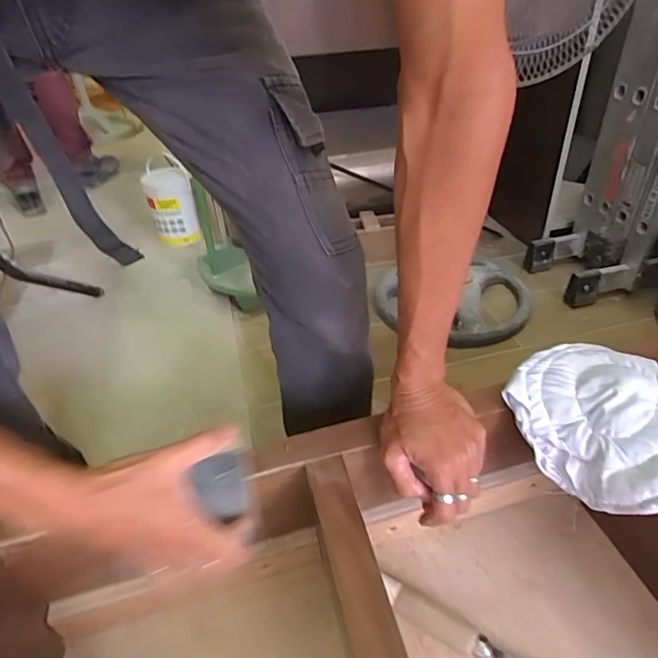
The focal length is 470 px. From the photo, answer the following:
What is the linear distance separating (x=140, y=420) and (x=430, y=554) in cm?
79.0

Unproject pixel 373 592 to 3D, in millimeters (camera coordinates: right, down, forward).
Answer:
(32, 191, 335)

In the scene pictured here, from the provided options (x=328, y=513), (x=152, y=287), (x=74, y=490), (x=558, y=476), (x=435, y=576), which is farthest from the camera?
(x=152, y=287)

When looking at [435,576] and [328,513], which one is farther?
[435,576]

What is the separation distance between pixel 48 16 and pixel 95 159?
6.898 ft

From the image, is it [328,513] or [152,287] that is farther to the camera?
[152,287]

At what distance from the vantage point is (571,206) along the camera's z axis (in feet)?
4.829

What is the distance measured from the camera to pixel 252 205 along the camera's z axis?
0.448 meters

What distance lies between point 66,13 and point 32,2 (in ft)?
0.071

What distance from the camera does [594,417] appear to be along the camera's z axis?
1.423 feet

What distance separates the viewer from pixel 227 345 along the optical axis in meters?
1.218

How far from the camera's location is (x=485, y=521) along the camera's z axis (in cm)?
52.5

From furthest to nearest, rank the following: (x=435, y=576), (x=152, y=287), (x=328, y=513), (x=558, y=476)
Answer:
(x=152, y=287) → (x=435, y=576) → (x=558, y=476) → (x=328, y=513)

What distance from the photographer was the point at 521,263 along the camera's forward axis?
4.819 ft

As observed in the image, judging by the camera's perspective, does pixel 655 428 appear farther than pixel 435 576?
No

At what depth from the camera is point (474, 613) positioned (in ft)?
1.487

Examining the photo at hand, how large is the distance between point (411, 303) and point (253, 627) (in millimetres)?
356

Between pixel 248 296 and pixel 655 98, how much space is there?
1108 mm

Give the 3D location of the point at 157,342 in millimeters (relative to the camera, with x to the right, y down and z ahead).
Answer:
(-449, 38, 1268)

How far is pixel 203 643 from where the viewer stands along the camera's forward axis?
459 millimetres

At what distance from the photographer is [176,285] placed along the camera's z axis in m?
1.434

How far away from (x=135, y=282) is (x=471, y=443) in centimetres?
131.2

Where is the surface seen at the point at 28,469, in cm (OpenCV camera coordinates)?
(-19.6, 9.2, 31.7)
